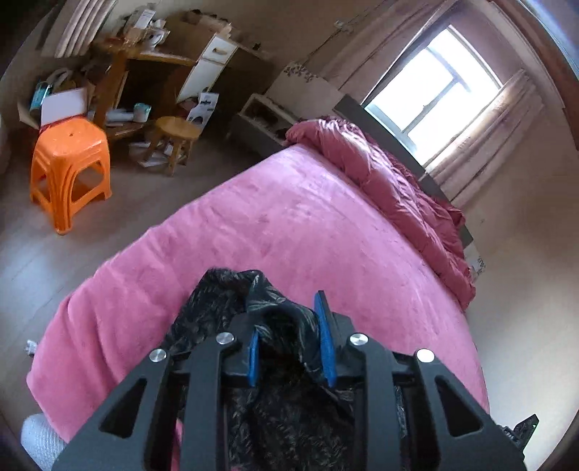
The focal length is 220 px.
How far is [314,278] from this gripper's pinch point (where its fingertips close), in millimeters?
244

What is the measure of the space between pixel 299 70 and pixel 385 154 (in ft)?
3.269

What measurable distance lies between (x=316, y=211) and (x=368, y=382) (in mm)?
510

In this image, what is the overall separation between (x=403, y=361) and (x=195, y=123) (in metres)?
1.456

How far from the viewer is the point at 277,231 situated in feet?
1.293

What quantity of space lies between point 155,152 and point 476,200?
8.997 feet

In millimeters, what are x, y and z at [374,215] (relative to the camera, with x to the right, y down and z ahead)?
(369, -123, 909)

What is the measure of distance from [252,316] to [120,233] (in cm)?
76.8

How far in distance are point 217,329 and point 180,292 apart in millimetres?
66

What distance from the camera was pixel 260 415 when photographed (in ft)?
0.483

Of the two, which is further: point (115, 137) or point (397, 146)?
point (397, 146)

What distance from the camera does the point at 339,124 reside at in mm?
1219

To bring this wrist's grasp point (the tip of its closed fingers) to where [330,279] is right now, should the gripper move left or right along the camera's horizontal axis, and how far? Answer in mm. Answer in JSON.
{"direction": "right", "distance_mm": 75}

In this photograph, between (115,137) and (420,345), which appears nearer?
(420,345)

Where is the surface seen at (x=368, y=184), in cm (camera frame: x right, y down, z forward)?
(40.1, -29.9, 105.0)

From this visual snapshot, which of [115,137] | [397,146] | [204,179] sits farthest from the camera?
[397,146]

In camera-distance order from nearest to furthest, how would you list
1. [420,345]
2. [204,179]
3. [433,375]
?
[433,375] → [420,345] → [204,179]

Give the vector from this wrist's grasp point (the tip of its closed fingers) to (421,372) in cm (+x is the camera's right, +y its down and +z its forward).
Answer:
(4.4, 0.8, -7.5)

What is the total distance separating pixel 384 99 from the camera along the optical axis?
154.6cm

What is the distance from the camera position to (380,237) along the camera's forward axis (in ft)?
2.500

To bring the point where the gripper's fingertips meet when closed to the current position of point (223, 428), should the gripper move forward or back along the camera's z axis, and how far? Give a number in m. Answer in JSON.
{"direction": "back", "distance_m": 0.089}

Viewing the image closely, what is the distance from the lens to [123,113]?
0.686 meters

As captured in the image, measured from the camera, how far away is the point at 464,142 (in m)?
1.388

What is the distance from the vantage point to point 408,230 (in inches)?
43.31

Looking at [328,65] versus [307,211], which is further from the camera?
[328,65]

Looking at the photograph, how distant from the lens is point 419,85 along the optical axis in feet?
4.577

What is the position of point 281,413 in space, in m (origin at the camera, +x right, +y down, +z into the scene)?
(-0.006, 0.143, 0.148)
